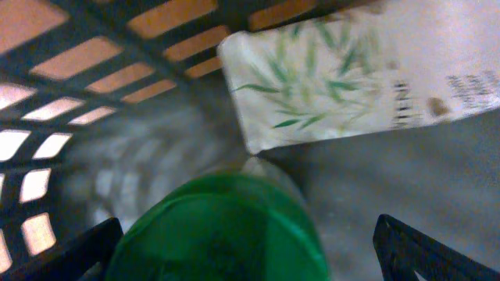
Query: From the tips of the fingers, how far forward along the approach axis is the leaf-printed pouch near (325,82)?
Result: 2.4 cm
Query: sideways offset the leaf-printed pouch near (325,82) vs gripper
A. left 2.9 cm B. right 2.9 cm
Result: B. right 2.9 cm
